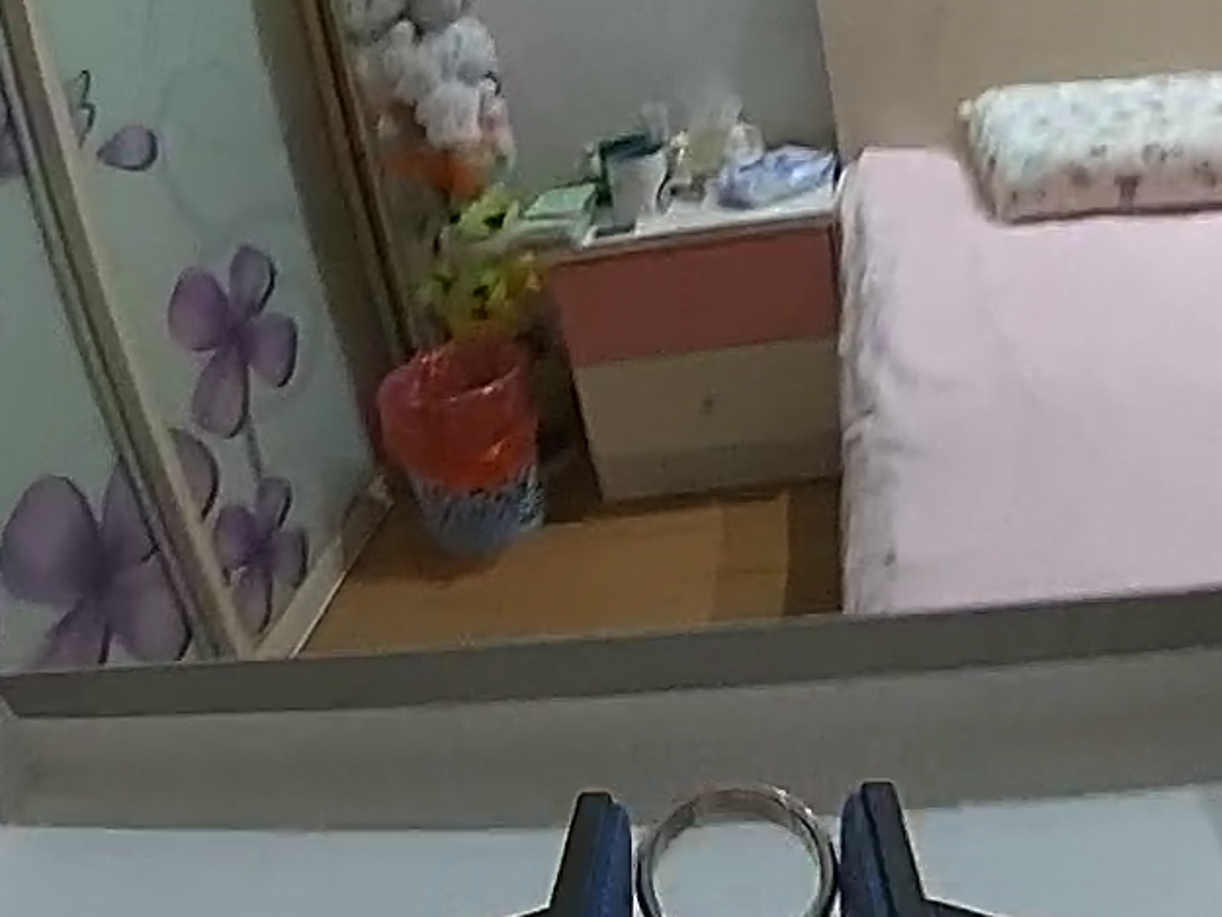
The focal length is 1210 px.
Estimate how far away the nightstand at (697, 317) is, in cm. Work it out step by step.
True size: about 46.4 cm
Endpoints: (685, 203), (717, 489)
Apparent size = sqrt((717 - 685)^2 + (489 - 203)^2) = 288 px
Distance from the camera = focal length * true size / apparent size = 1210 * 46.4 / 288 = 194.9 cm
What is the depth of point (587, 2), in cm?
195.5
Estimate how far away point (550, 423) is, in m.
2.072
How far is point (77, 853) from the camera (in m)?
0.265
